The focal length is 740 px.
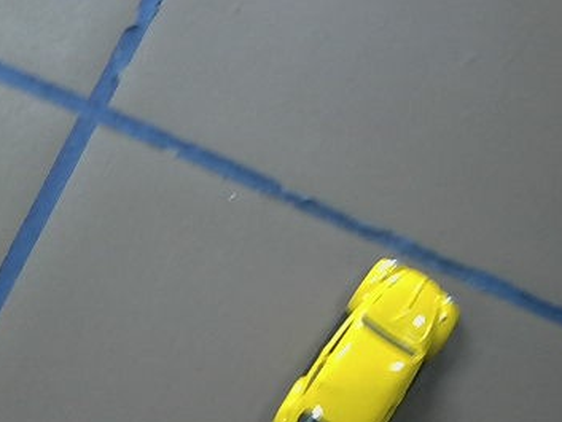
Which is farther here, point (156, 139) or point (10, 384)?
point (156, 139)

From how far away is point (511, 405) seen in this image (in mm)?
343

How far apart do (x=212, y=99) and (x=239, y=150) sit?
0.030 m

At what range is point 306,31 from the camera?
0.398m

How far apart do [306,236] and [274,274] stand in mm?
25

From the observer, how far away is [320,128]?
384 mm

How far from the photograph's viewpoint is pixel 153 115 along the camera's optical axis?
0.385 m

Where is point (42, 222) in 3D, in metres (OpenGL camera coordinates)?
(-0.115, -0.006, -0.370)

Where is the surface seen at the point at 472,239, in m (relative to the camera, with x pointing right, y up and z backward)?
(0.096, -0.014, -0.366)

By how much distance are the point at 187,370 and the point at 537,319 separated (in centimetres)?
17.3

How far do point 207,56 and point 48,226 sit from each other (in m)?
0.117

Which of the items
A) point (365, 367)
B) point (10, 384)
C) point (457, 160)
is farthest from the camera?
point (457, 160)

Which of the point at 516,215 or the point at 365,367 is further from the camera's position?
the point at 516,215

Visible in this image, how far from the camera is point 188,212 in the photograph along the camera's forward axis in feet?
1.218

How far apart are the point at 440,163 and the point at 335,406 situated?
0.460 ft

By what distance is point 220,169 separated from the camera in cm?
37.8

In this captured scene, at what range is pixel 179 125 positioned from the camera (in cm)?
38.4

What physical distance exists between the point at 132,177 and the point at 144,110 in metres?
0.035

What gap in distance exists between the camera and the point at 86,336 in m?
0.354

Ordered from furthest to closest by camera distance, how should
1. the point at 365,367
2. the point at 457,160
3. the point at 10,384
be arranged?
the point at 457,160, the point at 10,384, the point at 365,367

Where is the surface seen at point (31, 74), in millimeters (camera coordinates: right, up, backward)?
(-124, 68, -391)

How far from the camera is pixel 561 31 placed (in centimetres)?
39.8
